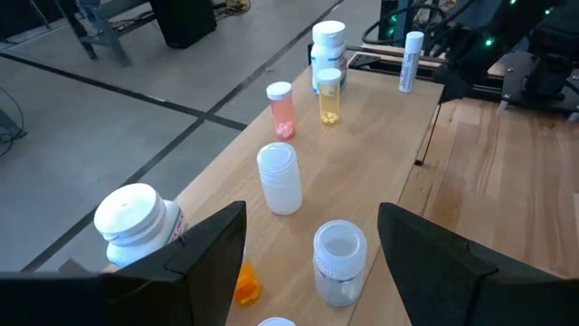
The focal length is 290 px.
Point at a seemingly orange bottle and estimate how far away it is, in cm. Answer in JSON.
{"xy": [248, 286], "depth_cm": 21.2}
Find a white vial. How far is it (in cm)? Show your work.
Position in the image: (278, 167)
Opposite edges: (262, 182), (299, 175)
Span in pixels = sqrt((299 - 262)**2 + (182 - 175)**2) = 38 px
True span ~ 3.2 cm
Distance = focal length * true span / span in pixels = 290 * 3.2 / 38 = 24.4 cm
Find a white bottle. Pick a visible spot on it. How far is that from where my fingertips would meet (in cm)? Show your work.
Where the fingertips would meet: pixel (318, 217), depth ~ 11.0 cm
White bottle: pixel (139, 221), depth ~ 17.4 cm
Ahead = object depth - fingertip depth = 17.4 - 11.0 = 6.4 cm
Right of the fingertips ~ -10.1 cm
Down from the fingertips ~ 1.4 cm
Straight-line distance = sqrt(ahead**2 + right**2 + down**2) = sqrt(6.4**2 + (-10.1)**2 + 1.4**2) = 12.0 cm
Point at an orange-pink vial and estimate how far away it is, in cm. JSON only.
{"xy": [278, 91], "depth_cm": 30.6}
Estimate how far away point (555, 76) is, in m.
0.518
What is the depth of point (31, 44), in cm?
375.6
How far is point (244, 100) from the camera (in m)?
2.303
